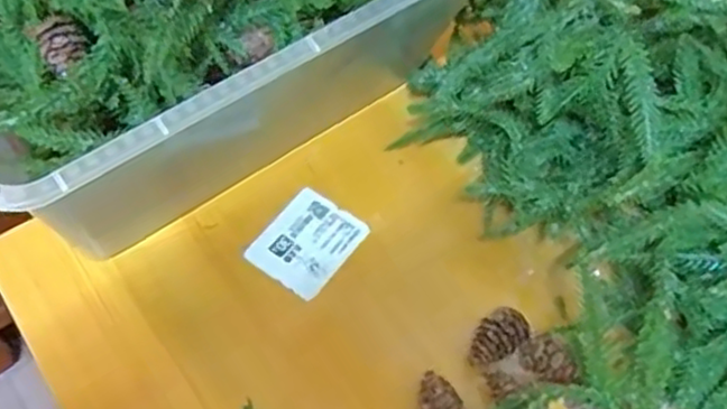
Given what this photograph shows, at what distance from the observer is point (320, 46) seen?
332mm

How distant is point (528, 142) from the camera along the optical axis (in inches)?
16.52

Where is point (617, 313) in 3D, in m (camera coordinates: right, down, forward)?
(0.135, 0.058, 0.402)

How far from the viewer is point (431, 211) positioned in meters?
0.458

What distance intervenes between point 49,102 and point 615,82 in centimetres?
27.4

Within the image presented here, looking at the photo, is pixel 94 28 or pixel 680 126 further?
pixel 680 126

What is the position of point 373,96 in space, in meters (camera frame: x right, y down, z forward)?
(0.006, -0.068, 0.475)

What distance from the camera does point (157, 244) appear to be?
433mm

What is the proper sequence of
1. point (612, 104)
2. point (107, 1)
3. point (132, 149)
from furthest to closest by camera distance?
1. point (612, 104)
2. point (107, 1)
3. point (132, 149)

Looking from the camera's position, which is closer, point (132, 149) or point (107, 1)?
point (132, 149)

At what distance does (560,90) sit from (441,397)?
0.555 feet

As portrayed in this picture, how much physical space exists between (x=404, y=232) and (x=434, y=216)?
0.069ft

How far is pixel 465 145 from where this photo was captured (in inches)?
18.51

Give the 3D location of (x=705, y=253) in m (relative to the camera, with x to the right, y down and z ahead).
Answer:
(0.165, 0.024, 0.364)

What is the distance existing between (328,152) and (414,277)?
0.305 ft

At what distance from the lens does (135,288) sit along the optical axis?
433 millimetres

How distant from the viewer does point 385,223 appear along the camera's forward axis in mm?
454

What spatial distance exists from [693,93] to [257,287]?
268 mm

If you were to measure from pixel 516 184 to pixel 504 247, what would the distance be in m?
0.051

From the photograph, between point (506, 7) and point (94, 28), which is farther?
point (506, 7)

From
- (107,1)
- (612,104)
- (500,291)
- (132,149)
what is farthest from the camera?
(500,291)

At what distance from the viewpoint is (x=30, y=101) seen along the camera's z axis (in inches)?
12.97

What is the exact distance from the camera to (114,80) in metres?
0.357
